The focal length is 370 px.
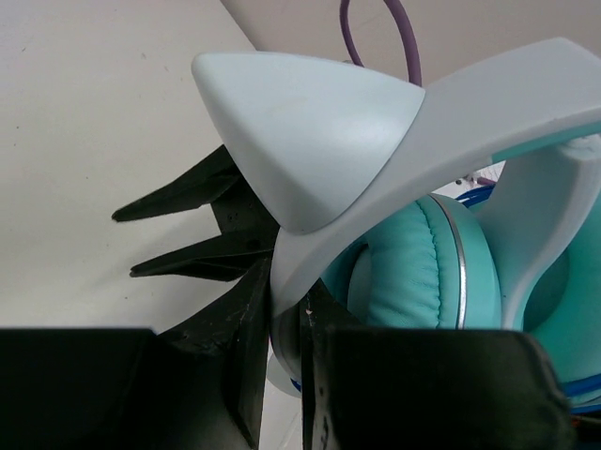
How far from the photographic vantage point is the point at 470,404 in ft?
0.10

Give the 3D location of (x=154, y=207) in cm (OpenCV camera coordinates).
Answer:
(-9.5, -1.4, 24.0)

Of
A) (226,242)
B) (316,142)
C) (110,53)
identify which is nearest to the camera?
(316,142)

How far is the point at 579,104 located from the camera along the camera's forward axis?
0.07m

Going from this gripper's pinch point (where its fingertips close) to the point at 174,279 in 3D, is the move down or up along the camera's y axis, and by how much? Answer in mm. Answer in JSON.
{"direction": "down", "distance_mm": 51}

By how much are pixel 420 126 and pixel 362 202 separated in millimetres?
20

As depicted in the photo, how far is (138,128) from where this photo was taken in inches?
20.66

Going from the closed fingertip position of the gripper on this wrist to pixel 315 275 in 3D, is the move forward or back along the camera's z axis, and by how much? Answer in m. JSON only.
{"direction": "back", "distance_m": 0.052}

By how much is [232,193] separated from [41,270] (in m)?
0.26

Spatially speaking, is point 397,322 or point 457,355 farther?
point 397,322

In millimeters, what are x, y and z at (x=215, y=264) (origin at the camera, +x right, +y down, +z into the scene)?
(-59, 25, 258)

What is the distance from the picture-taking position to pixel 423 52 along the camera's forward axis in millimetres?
671

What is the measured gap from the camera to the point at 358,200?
81 millimetres

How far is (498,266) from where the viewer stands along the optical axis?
0.336 feet

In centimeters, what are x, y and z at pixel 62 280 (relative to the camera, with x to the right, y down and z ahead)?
(-25.6, 5.6, 39.2)

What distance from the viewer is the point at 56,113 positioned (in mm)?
452

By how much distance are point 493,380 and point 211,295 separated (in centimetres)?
50.5

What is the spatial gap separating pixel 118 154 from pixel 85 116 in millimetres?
61

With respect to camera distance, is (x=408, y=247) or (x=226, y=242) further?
(x=226, y=242)

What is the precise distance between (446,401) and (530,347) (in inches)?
0.41

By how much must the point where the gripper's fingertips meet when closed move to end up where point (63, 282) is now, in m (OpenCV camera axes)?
(-0.248, 0.042, 0.242)

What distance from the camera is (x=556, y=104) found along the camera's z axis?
0.07 metres

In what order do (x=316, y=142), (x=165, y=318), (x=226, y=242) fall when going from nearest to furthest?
(x=316, y=142) → (x=226, y=242) → (x=165, y=318)

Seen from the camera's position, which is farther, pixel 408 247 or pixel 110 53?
pixel 110 53

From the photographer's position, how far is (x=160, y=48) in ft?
2.00

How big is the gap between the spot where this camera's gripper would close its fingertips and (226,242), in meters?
0.10

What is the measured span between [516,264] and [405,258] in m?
0.03
